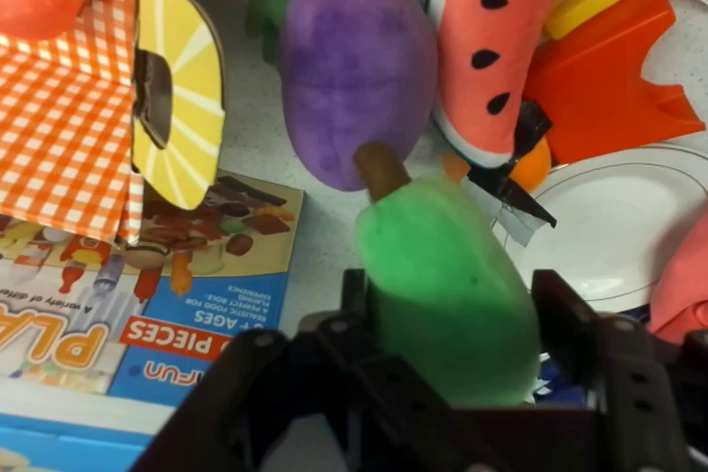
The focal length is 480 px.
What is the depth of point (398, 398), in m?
0.089
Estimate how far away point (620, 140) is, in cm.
24.9
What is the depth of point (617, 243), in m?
0.332
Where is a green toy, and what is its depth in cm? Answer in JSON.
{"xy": [450, 303], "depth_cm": 14.2}
